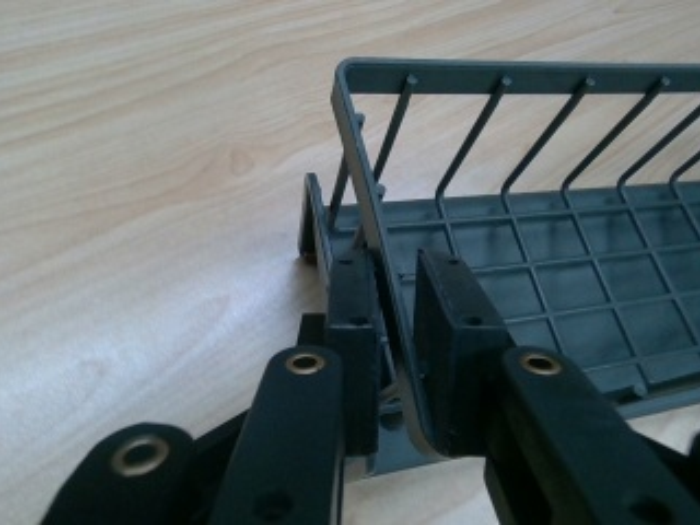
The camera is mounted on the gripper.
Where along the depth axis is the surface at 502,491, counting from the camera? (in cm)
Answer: about 7.1 centimeters
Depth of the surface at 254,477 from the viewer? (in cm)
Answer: about 5.2 centimeters
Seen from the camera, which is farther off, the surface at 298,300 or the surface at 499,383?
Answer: the surface at 298,300
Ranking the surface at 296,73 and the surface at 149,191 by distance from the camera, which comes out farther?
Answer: the surface at 296,73
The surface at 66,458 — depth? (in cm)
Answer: about 15.8 centimeters
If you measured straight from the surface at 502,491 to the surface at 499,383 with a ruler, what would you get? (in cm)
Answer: about 1.6 centimeters
